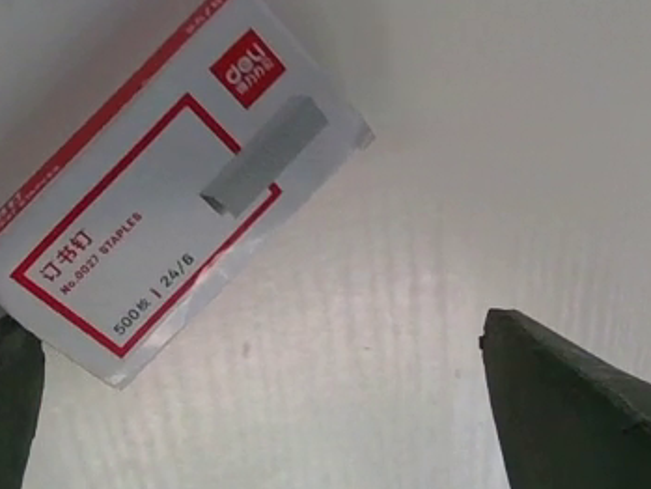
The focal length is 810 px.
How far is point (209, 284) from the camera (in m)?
0.147
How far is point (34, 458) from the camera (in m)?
0.164
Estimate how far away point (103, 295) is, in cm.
14.0
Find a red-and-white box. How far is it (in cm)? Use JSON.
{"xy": [219, 135], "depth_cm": 13.7}
